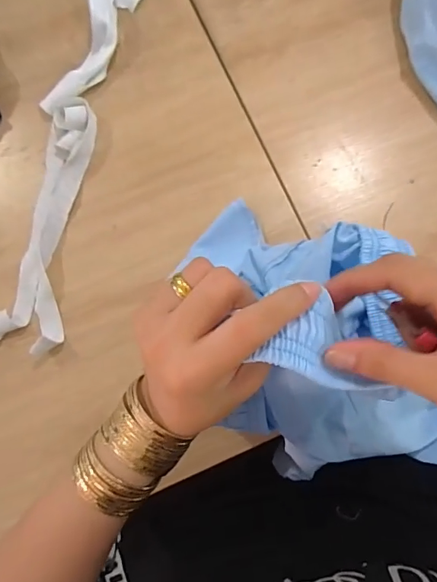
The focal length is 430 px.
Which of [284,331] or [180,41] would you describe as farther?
[180,41]

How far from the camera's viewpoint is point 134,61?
0.480 metres

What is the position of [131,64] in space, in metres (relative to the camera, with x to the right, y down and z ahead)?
(-0.096, -0.255, 0.480)

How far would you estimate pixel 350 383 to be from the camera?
8.32 inches

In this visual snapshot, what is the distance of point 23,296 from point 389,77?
0.450m

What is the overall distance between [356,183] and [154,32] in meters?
0.287

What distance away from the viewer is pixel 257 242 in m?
0.429

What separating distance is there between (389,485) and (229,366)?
28.7 centimetres

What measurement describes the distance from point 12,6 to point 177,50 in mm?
210

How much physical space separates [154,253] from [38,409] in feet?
0.617

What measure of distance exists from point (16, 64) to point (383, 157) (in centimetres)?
42.0

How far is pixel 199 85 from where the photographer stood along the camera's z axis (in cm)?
47.0

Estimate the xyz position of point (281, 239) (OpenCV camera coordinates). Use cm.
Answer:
(6.5, -5.3, 43.2)

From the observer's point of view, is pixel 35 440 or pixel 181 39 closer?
pixel 35 440

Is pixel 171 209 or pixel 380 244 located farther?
pixel 171 209

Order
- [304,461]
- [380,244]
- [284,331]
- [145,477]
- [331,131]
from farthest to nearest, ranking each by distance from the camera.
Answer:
[331,131]
[304,461]
[380,244]
[145,477]
[284,331]

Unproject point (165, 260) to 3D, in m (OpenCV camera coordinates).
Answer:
(-0.054, -0.032, 0.447)

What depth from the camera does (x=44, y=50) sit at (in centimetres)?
49.9

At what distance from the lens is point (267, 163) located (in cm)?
44.8

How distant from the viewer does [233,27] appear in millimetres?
475

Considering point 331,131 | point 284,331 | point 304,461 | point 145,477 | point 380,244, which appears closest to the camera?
point 284,331

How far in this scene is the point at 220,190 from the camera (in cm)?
45.2

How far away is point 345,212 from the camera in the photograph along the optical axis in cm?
42.6
